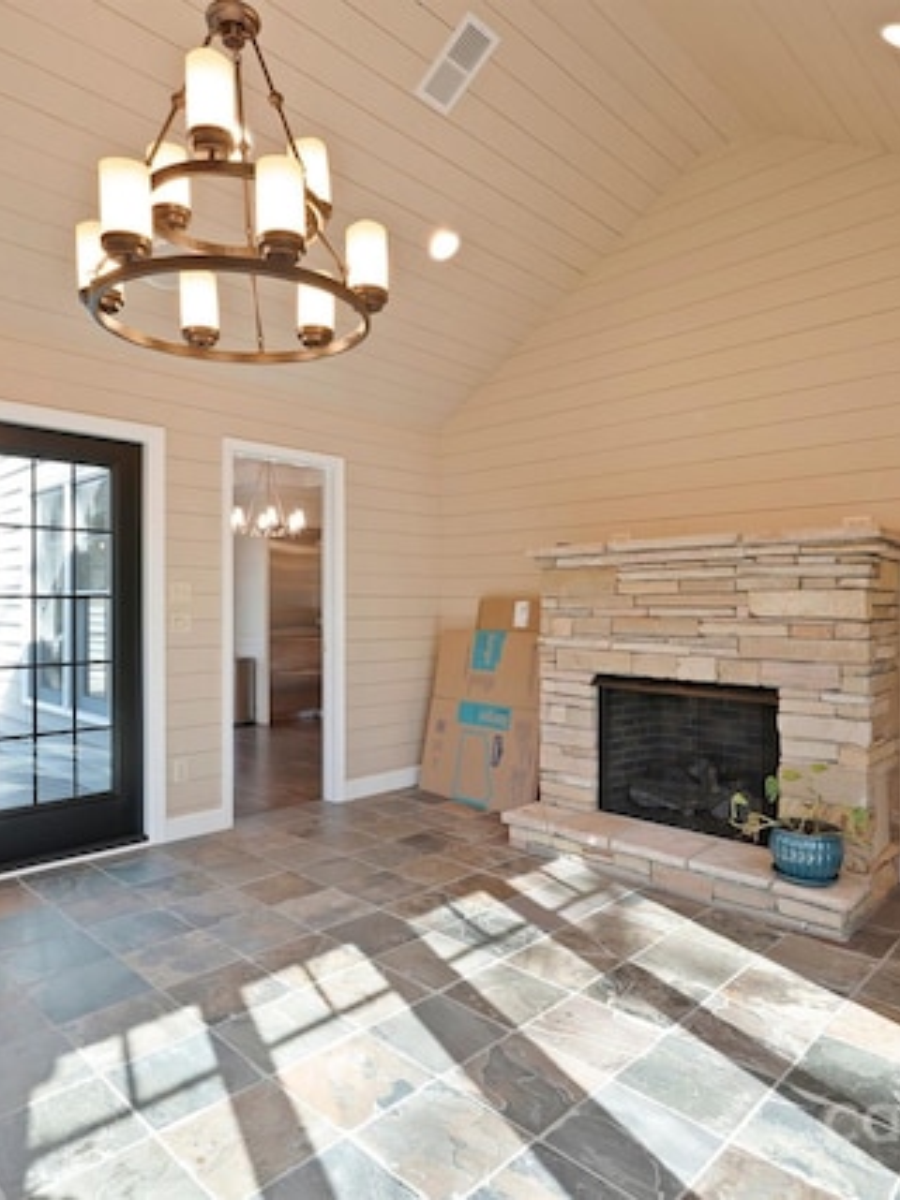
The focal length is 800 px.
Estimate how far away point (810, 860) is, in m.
3.213
